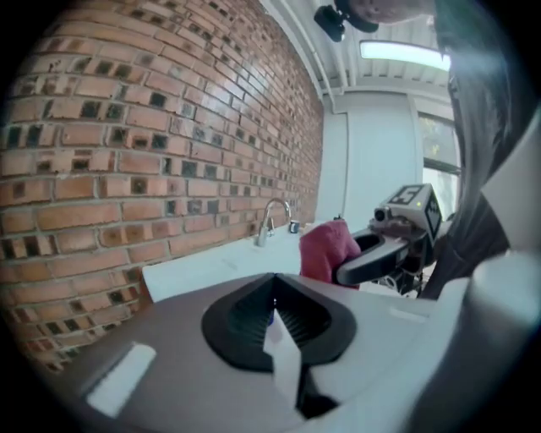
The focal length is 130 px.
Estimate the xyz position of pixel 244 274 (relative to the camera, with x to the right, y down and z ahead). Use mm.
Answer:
(-94, 213, 421)

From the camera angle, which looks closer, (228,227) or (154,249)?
(154,249)

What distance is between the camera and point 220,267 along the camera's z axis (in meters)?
0.418

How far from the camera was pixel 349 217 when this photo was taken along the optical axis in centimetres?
152.2

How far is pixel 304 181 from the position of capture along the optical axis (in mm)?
1208

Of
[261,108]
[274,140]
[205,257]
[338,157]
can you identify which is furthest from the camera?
[338,157]

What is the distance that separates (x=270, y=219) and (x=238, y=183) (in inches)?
10.83

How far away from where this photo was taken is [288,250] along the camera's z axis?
0.668 meters

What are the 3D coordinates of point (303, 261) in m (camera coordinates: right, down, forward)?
(0.039, 0.058, 0.147)

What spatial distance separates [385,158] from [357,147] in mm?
391

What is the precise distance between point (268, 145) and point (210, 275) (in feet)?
2.194

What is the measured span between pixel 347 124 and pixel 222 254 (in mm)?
2115

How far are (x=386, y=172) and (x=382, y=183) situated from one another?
16.5cm

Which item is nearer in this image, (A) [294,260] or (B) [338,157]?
(A) [294,260]

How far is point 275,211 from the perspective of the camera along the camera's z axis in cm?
83.8

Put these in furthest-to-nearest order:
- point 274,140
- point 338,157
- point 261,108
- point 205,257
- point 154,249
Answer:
1. point 338,157
2. point 274,140
3. point 261,108
4. point 205,257
5. point 154,249

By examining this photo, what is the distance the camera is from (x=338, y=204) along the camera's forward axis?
5.220 feet

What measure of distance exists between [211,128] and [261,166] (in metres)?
0.313

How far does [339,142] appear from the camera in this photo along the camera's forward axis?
59.33 inches

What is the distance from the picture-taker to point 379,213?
161mm

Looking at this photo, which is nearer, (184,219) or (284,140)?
(184,219)

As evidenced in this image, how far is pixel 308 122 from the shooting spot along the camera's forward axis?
109.8 centimetres

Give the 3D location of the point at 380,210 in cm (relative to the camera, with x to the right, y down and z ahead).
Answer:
(16.5, -0.6, 15.8)
